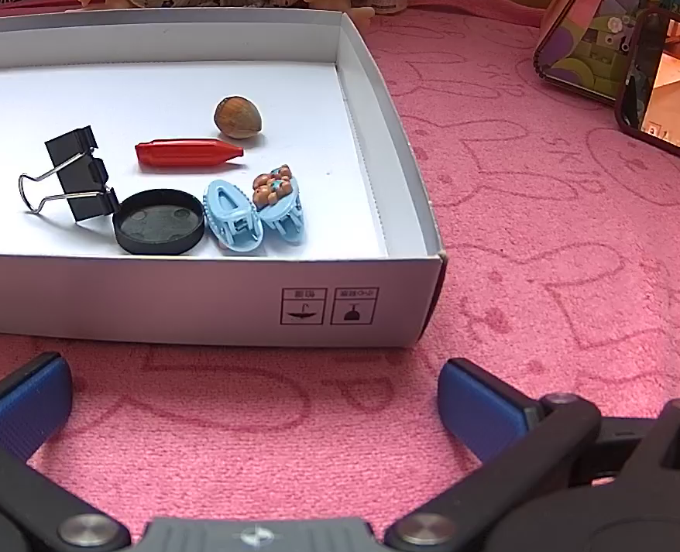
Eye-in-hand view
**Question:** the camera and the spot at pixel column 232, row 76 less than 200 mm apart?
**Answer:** no

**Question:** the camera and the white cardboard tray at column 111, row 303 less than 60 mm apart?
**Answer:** no

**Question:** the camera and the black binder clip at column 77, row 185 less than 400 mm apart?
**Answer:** yes

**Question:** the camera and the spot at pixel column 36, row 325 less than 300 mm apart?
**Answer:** yes

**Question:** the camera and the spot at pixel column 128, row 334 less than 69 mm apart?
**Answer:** no

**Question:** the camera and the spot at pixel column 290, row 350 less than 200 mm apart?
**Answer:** yes

